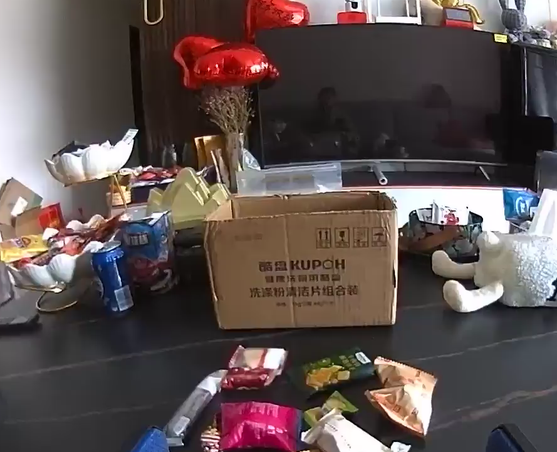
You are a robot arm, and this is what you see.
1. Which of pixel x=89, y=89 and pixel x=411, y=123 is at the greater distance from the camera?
Looking at pixel x=89, y=89 and pixel x=411, y=123, the one further back is pixel x=89, y=89.
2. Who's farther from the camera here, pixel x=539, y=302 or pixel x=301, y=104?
Out of pixel x=539, y=302 and pixel x=301, y=104, the one further from the camera is pixel x=301, y=104.
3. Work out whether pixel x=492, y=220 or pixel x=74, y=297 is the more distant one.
Of pixel x=492, y=220 and pixel x=74, y=297, the more distant from the viewpoint is pixel x=492, y=220.
